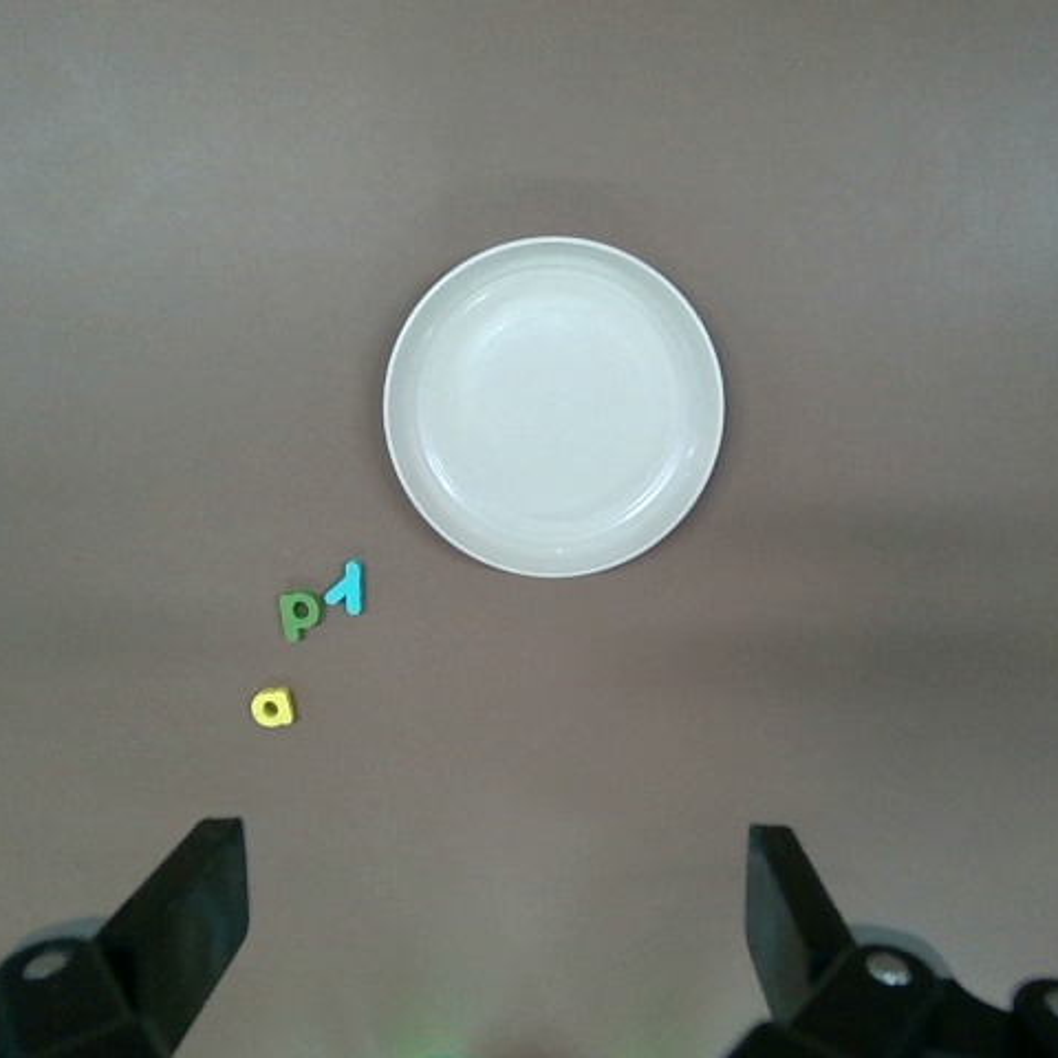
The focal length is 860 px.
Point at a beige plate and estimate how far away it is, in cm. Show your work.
Position in the image: (552, 406)
Endpoints: (382, 407), (724, 407)
Span in pixels = 724 - 382 = 342 px
Real span ≈ 19.9 cm
Distance from the camera = focal length * real span / span in pixels = 860 * 19.9 / 342 = 50.0 cm
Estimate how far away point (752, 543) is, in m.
0.546
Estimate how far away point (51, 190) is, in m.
0.482
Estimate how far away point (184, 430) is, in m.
0.520
